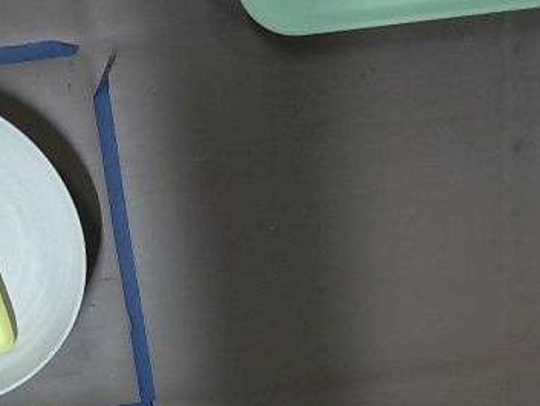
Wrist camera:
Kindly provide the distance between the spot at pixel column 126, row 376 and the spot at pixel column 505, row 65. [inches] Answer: 11.8 inches.
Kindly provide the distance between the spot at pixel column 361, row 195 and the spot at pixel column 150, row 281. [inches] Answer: 5.5 inches.
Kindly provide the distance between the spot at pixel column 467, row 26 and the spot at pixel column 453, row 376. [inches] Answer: 8.7 inches.
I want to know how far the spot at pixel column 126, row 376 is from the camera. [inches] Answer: 17.8 inches.
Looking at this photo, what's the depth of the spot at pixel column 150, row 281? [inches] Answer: 17.3 inches.
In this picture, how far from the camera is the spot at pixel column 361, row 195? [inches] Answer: 17.3 inches.
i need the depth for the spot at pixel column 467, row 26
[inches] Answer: 16.6 inches.
